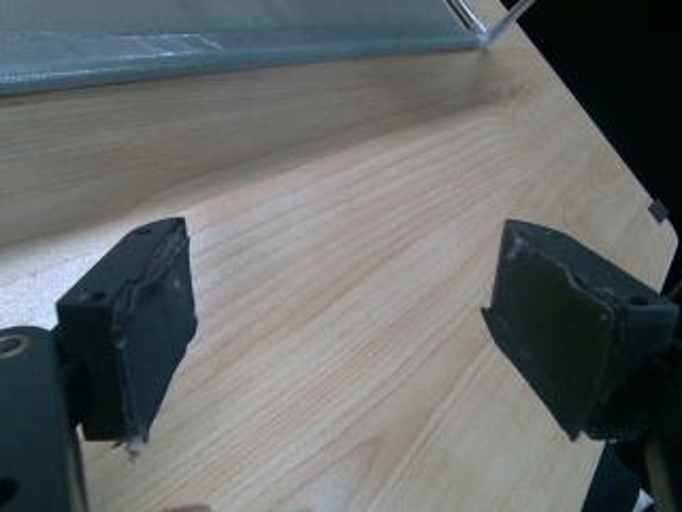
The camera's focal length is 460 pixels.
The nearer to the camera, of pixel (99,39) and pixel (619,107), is pixel (99,39).
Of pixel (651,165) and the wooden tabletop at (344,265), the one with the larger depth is pixel (651,165).
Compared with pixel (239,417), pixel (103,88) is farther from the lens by 0.03 metres.
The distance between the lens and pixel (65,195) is 0.15 metres.
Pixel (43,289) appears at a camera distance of 0.14 metres.
